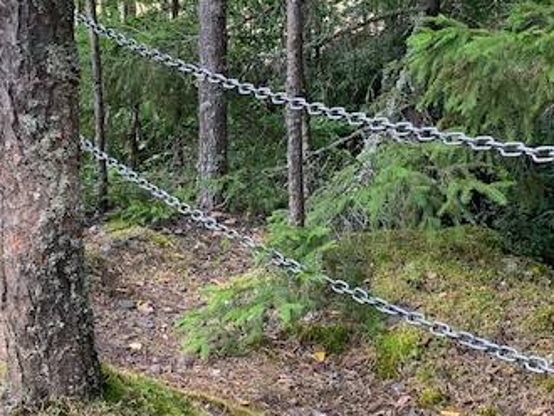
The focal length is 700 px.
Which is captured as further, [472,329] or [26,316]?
[472,329]

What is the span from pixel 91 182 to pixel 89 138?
29.1 inches

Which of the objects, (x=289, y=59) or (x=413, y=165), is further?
(x=413, y=165)

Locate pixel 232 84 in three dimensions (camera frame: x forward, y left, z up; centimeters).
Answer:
(365, 23, 65)

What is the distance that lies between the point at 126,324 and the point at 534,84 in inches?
123

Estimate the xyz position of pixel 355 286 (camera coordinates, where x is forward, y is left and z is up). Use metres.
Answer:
(4.49, -0.50, -0.50)

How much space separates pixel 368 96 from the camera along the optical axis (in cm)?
663

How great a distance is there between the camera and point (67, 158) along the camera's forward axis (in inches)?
105

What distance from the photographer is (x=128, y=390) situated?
3.07 metres

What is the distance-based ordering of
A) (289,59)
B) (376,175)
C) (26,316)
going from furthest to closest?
(376,175) > (289,59) > (26,316)

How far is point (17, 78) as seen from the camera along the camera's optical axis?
2.50 metres

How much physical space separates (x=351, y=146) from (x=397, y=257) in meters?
2.74

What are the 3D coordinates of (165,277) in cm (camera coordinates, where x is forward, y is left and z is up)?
(591, 95, -59)

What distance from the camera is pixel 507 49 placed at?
3963mm

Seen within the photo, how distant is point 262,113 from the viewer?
27.0 ft

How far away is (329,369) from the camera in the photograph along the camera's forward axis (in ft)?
14.2

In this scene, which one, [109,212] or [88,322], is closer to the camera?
[88,322]

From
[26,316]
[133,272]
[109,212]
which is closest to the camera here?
[26,316]

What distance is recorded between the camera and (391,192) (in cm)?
457

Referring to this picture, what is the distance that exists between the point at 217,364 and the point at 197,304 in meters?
1.16

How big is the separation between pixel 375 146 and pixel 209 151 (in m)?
2.07

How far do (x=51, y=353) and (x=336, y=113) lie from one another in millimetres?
1650

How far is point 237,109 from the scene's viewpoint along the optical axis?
318 inches
